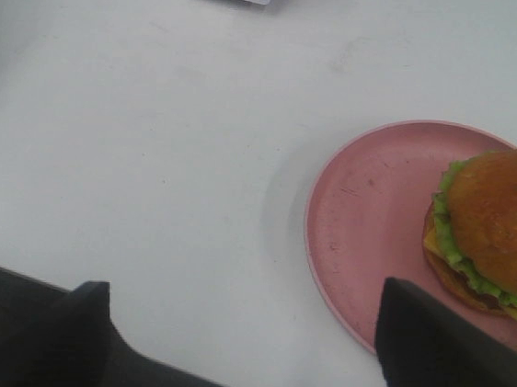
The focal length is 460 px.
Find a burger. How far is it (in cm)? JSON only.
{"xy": [480, 236], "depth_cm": 27.5}
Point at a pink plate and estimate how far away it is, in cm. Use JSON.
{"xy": [370, 197], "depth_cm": 37.2}
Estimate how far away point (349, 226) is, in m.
0.360
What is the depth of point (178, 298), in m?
0.341
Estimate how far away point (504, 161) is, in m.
0.287
